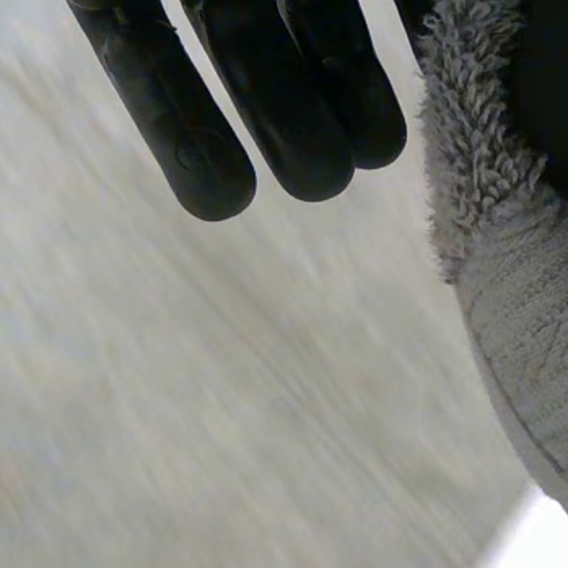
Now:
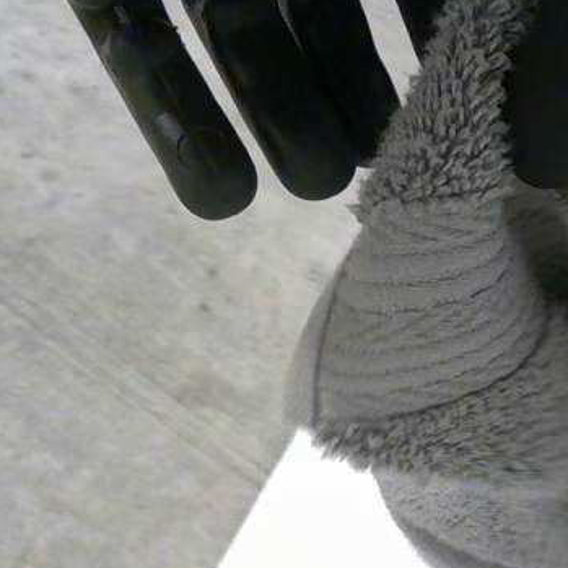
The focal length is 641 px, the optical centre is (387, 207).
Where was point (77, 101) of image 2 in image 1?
[348, 198]
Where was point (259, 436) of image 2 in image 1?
[473, 536]
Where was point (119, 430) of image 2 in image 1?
[359, 510]
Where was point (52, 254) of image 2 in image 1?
[320, 340]
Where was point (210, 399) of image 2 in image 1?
[435, 493]
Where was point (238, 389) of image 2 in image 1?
[459, 487]
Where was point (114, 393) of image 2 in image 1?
[358, 475]
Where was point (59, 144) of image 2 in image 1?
[332, 237]
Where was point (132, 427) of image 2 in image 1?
[369, 509]
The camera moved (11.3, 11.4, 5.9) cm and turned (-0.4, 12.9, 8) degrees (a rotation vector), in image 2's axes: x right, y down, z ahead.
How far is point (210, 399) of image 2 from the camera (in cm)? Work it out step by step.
Match in image 1: (435, 493)
Lens distortion: small
Corrected for the turn = (435, 493) rotated by (0.4, -12.9, -8) degrees = (330, 489)
Shift in x = 330 - 210 = 120 px
Pixels from centre = 330 - 387 = -57 px
Depth = (focal length * move right - pixels from centre * move ahead) / shift = (641 * 11.3 - (-57) * 5.9) / 120 = (7243.3 - (-336.3)) / 120 = 7579.6 / 120 = 63.2 cm
